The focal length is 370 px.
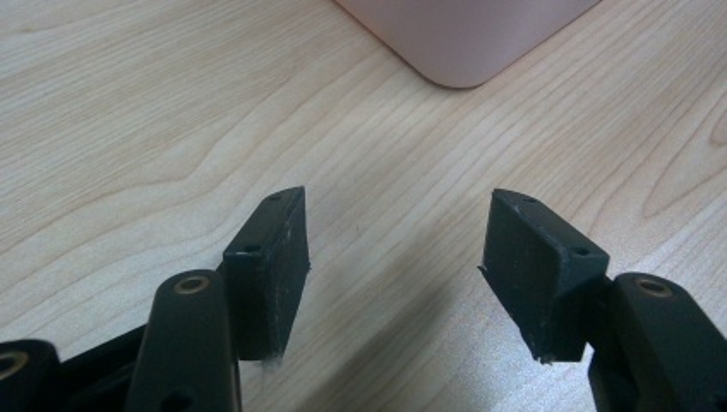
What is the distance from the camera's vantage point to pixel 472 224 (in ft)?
0.437

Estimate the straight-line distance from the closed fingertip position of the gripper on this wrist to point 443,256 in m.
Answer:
0.025

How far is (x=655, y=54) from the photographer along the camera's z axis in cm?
17.1

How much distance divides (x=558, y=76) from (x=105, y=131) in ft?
0.623

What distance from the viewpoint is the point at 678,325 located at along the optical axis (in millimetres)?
58

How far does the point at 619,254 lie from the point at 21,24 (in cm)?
26.5

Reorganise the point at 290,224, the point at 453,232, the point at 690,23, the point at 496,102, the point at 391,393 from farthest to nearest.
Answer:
the point at 690,23, the point at 496,102, the point at 453,232, the point at 391,393, the point at 290,224

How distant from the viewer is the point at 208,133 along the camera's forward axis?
145 mm

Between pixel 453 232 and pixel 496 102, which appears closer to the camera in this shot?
pixel 453 232

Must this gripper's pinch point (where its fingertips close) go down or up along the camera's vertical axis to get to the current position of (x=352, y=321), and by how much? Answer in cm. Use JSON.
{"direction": "down", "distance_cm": 2.9}

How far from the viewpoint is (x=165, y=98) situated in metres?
0.152

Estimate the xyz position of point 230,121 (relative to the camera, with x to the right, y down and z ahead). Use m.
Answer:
(-0.053, -0.034, 0.148)

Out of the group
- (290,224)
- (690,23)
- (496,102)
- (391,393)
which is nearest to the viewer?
(290,224)

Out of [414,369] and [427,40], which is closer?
[414,369]

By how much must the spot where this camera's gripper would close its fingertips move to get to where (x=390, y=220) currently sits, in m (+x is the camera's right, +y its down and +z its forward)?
(0.000, -0.002, 0.019)

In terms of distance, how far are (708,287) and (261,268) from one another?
0.149m

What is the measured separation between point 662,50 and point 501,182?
0.370 ft

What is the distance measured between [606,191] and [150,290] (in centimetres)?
16.6

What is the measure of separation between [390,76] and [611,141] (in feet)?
0.310

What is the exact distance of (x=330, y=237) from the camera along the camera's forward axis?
12.9cm

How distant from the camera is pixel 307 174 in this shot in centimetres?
13.9

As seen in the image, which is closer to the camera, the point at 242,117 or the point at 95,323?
the point at 95,323

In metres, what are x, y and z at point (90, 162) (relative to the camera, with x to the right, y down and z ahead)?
(-0.103, -0.017, 0.139)

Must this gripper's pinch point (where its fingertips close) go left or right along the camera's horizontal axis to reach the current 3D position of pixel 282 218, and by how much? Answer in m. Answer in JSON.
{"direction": "left", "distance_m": 0.028}

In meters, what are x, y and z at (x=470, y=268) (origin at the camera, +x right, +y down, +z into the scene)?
(0.036, 0.021, 0.126)

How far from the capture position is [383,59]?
16.4 cm

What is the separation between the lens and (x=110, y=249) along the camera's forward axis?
0.410ft
